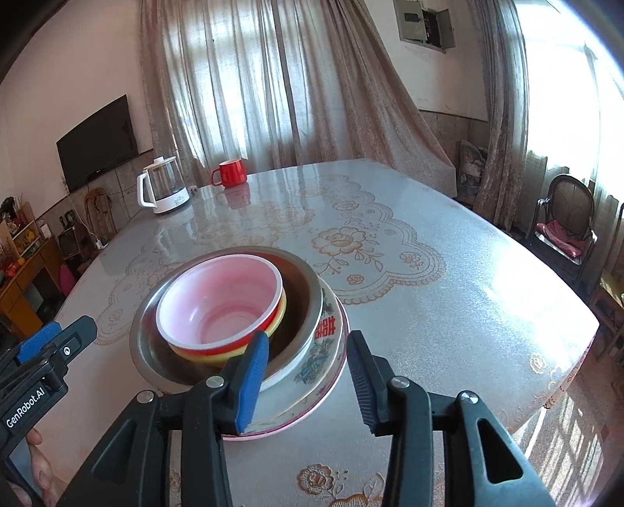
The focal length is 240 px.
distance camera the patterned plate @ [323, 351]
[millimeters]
177 mm.
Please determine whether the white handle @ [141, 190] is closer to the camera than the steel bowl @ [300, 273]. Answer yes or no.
No.
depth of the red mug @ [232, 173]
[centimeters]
71.2 cm.
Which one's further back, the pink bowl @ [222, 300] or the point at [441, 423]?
The pink bowl @ [222, 300].
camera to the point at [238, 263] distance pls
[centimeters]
22.8 cm.
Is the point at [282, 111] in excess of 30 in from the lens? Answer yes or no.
Yes.
